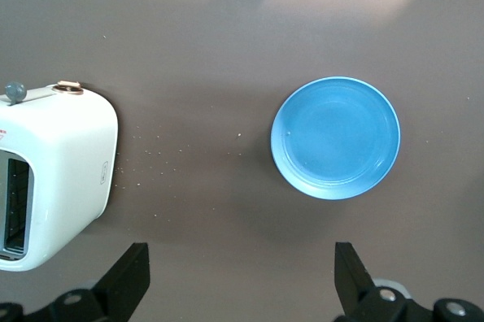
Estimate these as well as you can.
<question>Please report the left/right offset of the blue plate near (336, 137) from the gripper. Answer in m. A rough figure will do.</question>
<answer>right by 0.13</answer>
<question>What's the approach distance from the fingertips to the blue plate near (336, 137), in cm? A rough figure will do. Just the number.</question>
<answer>35</answer>
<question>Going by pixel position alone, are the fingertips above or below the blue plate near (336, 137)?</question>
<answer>below</answer>
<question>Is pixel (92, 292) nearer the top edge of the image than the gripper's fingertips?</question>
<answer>no</answer>
